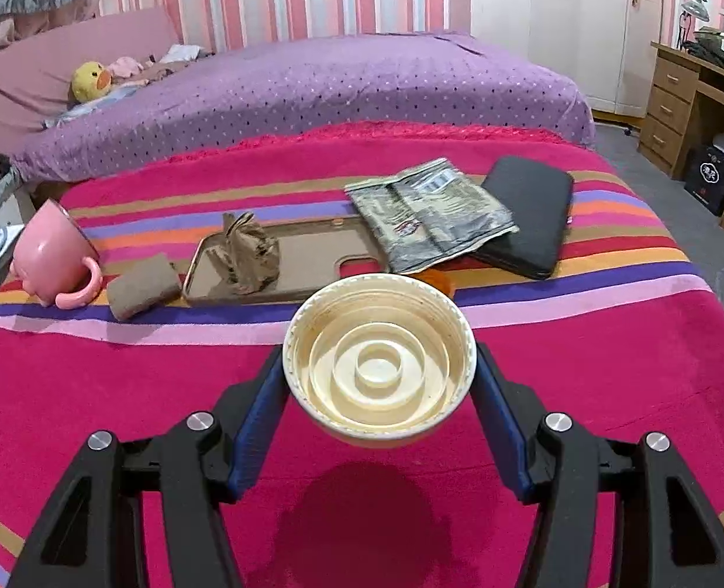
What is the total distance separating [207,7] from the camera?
1968 mm

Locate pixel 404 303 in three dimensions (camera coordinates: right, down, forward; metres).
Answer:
(0.015, 0.003, 0.126)

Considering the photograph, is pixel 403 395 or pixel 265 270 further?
pixel 265 270

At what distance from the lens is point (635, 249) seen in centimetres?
23.6

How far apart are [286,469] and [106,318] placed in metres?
0.185

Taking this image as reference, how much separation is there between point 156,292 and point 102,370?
6.8 cm

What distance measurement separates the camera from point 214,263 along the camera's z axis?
23.3cm

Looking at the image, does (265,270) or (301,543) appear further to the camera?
(265,270)

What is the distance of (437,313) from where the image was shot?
0.120m

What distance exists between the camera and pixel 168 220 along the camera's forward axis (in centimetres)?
30.3

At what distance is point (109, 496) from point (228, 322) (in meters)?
0.179

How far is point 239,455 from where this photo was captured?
69mm

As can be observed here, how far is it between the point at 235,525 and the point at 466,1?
254.0 cm

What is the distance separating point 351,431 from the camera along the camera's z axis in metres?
0.092

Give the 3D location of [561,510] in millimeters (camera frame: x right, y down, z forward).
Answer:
(34, 39, 48)

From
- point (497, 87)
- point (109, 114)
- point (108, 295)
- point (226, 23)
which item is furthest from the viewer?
point (226, 23)

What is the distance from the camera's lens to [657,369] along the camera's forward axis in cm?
16.2

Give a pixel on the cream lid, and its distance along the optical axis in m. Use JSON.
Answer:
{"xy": [378, 359], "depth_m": 0.115}
